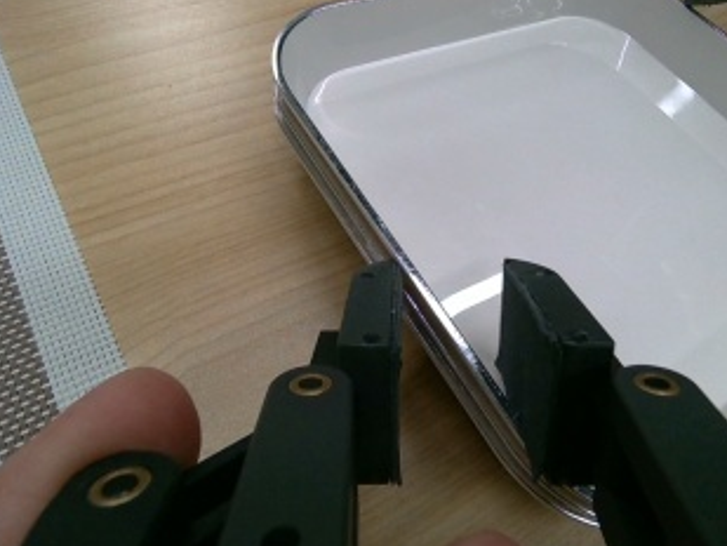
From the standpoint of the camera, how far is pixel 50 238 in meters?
0.13

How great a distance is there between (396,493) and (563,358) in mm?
57

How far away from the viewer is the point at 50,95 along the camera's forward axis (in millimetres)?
156

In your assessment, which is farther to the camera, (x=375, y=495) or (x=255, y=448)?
(x=375, y=495)

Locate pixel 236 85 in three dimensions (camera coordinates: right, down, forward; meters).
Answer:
(-0.040, -0.060, 0.167)

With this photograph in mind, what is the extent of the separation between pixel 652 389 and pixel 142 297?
0.11 m

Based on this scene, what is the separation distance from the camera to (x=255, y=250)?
13.7 centimetres

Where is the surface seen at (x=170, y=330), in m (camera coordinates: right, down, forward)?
(-0.045, 0.014, 0.123)

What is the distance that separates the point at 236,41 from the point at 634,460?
175mm

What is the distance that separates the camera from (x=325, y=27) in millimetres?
138

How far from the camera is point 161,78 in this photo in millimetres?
165

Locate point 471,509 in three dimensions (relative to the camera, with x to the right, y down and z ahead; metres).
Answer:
(0.024, 0.052, 0.109)

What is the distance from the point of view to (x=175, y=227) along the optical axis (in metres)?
0.14

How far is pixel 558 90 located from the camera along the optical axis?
0.568 ft

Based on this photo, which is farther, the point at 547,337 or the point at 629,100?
the point at 629,100

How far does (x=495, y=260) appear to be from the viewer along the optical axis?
0.425ft

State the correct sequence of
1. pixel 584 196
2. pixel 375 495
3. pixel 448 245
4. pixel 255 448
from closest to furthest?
pixel 255 448 → pixel 375 495 → pixel 448 245 → pixel 584 196

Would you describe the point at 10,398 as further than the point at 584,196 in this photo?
No

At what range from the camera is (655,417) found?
59 millimetres

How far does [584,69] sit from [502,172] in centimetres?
6.5

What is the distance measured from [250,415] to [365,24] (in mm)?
112

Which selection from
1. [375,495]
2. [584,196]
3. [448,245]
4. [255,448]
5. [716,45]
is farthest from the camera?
[716,45]
